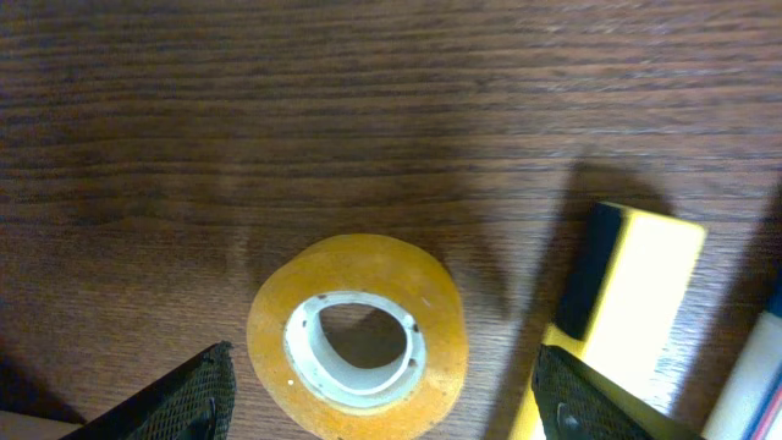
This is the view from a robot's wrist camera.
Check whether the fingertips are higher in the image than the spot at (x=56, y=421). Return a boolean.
true
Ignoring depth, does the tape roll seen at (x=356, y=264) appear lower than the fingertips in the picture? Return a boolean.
false
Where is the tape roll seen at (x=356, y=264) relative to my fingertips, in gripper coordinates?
7 mm to the left; 21 mm up; 10 mm forward
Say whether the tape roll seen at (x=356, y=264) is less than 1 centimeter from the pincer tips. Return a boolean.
false
